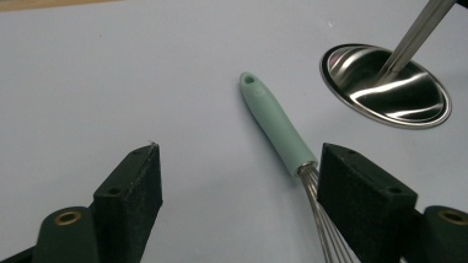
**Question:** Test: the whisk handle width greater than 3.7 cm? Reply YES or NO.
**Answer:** NO

